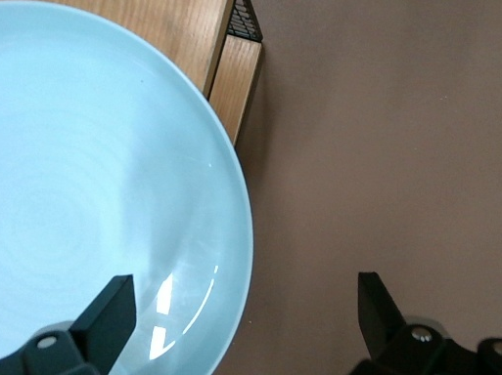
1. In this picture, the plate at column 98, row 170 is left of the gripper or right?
Left.
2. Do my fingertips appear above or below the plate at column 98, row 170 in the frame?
Below.
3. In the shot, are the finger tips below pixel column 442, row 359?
No.
